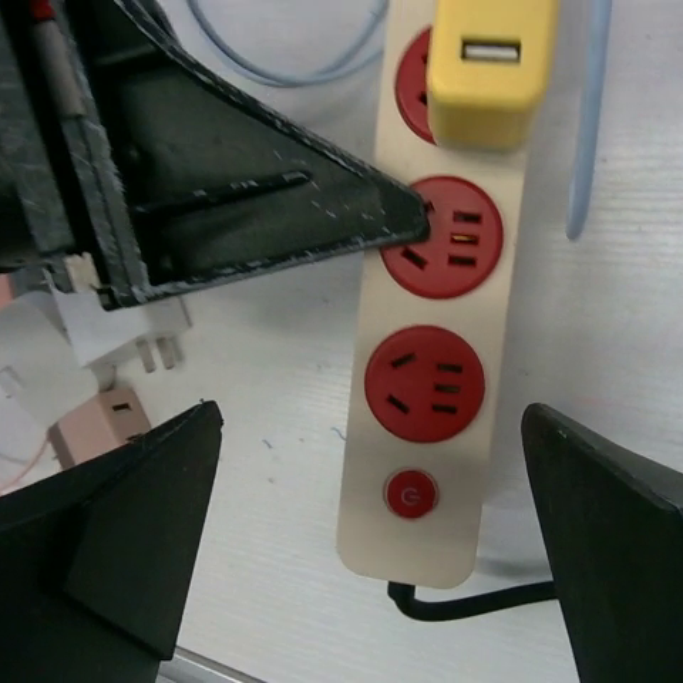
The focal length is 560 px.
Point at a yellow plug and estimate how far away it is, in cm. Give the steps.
Location: (485, 71)
Endpoints: (427, 68), (549, 77)
Apparent size = √((549 - 427)² + (77 - 68)²) = 122 px
Real size ≈ 2.6 cm
Depth = focal length × real size / apparent size = 560 × 2.6 / 122 = 11.9 cm
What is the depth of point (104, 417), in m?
0.278
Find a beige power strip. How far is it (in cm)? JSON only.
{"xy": [441, 356], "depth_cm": 16.1}
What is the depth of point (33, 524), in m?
0.071
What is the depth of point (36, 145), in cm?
13.2
